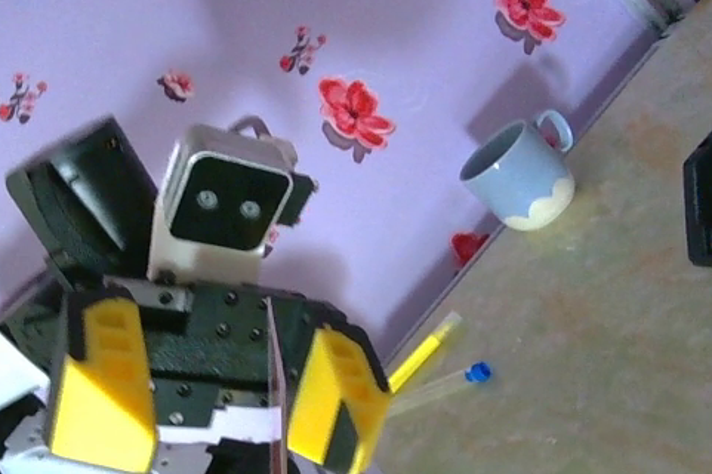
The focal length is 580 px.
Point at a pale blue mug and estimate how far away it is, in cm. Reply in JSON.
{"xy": [515, 175], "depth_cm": 59.3}
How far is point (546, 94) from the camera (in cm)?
78.9
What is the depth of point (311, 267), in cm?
78.5
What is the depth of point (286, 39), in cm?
73.9
